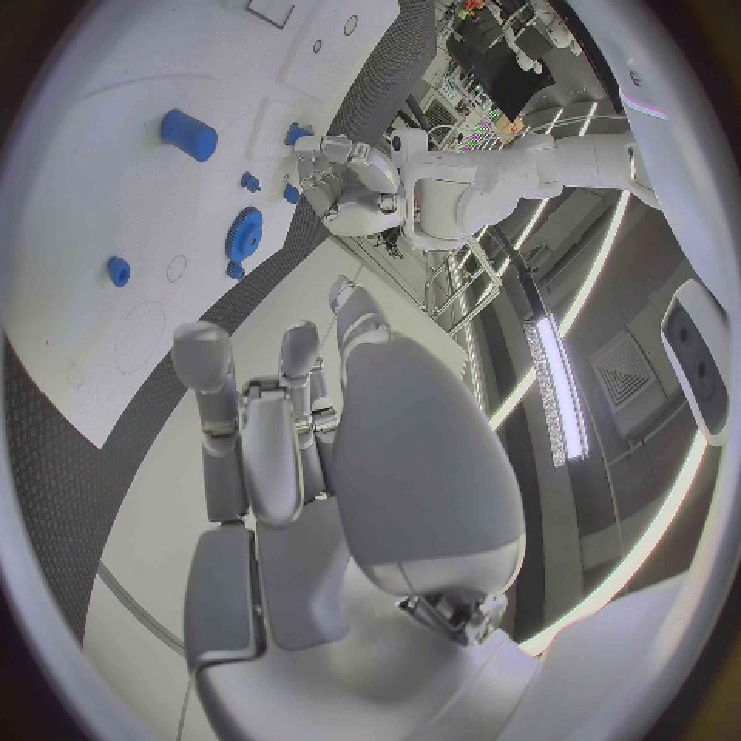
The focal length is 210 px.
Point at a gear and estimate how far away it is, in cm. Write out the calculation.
Position in the image: (241, 233)
Edge pixels: (243, 209), (243, 260)
Size in the image = 260 - 209 = 51 px
Real size: about 5.3 cm
Depth = focal length * real size / size in the image = 210 * 5.3 / 51 = 21.8 cm
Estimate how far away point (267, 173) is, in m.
0.196
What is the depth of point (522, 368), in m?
2.099
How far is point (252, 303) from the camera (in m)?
0.425
